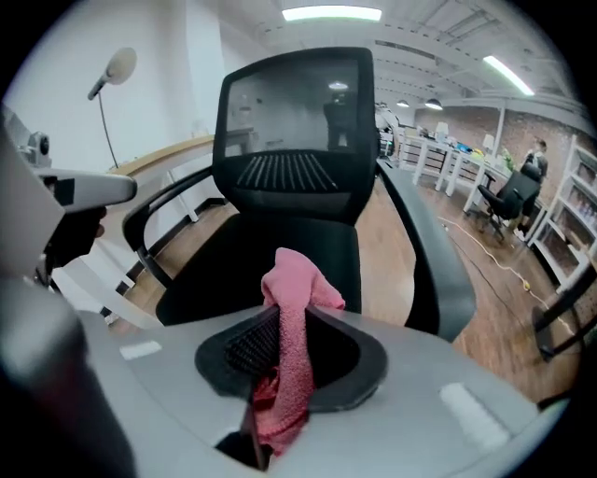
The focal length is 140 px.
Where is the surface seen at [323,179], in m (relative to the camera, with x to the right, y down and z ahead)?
(0.069, -0.147, 0.353)

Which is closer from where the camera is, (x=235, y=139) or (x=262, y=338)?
(x=262, y=338)

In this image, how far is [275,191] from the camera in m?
0.43

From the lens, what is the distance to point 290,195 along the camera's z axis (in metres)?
0.43

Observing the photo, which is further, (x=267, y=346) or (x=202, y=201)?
(x=202, y=201)

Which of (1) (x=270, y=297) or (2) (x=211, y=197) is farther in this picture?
(2) (x=211, y=197)

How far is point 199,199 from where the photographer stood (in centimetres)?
146.2

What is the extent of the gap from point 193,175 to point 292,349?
479mm

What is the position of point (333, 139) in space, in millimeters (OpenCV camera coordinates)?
(88, -232, 298)

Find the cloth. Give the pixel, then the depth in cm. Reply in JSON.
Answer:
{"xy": [296, 279], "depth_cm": 11.0}

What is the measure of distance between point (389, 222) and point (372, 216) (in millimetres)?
172

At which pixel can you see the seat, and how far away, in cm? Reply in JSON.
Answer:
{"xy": [253, 265], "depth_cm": 36.9}

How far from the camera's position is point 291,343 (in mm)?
89

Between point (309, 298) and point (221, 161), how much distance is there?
1.573ft

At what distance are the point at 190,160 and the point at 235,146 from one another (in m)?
0.21

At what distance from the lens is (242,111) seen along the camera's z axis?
0.33 m

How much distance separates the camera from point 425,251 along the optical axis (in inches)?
3.70

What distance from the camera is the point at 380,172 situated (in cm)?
25.4

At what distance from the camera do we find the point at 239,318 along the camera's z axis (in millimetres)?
72
